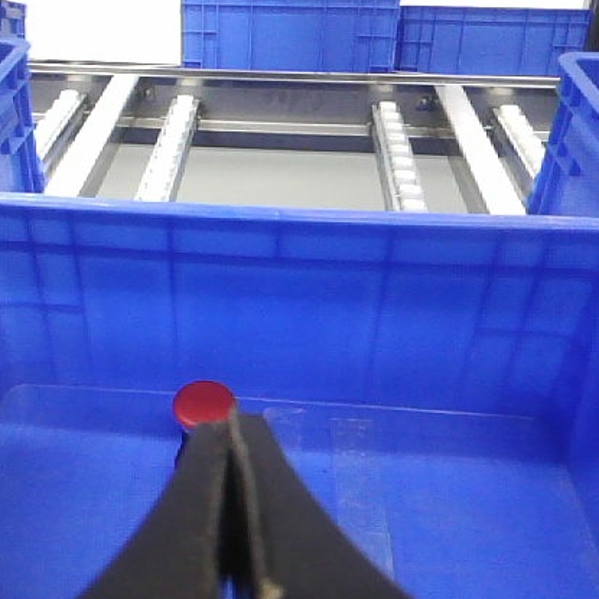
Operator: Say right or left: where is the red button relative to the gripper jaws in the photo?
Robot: left
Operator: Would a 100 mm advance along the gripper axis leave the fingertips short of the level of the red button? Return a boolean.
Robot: true
